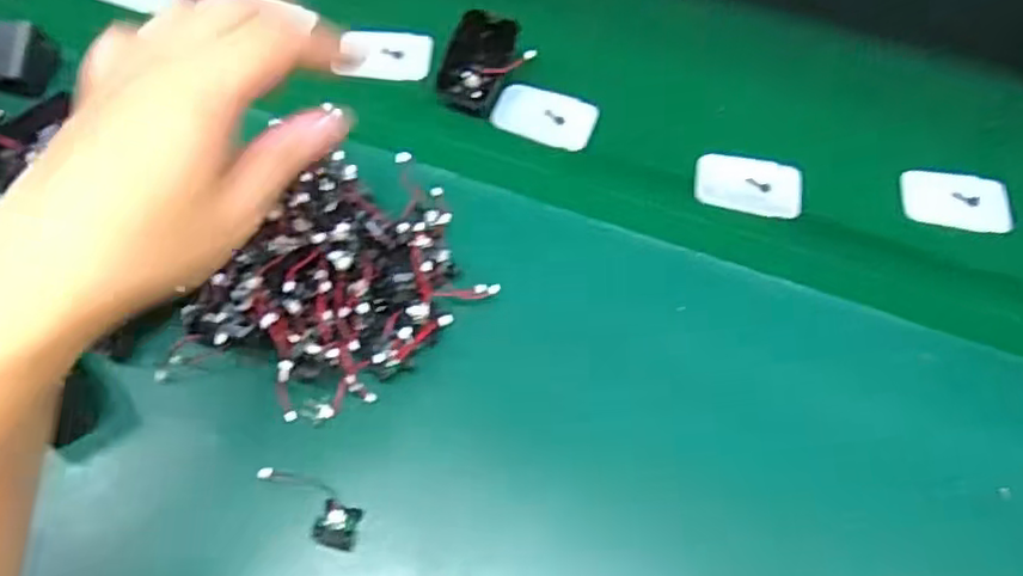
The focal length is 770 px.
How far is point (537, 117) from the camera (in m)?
0.550
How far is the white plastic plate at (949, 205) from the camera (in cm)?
53.4
